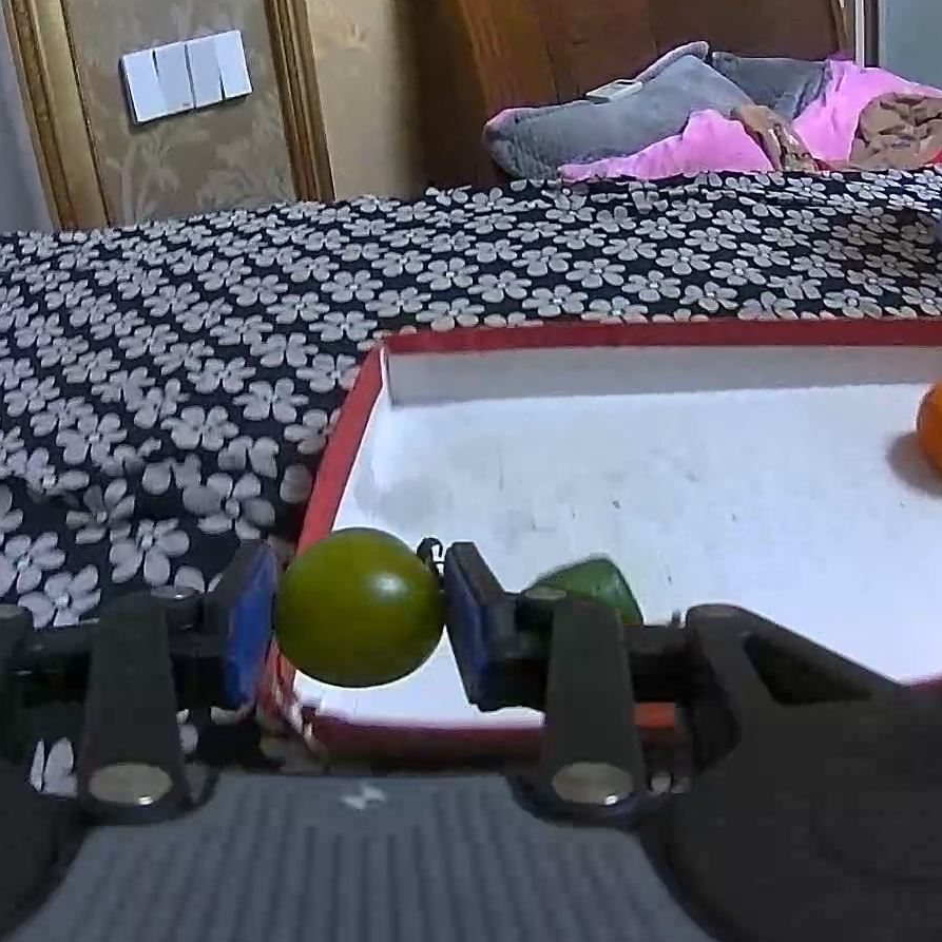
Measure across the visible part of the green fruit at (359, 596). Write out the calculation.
Actual size ~ 2.7 cm
Edges: (359, 529), (359, 686)
Apparent size = 686 - 529 = 157 px
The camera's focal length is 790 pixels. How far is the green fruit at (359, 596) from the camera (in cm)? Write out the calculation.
Distance = focal length * actual size / apparent size = 790 * 2.7 / 157 = 13.6 cm
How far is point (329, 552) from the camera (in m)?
0.130
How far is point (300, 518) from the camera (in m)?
0.296
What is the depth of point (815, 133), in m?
1.225
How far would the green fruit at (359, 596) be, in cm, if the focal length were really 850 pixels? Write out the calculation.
Distance = focal length * actual size / apparent size = 850 * 2.7 / 157 = 14.6 cm
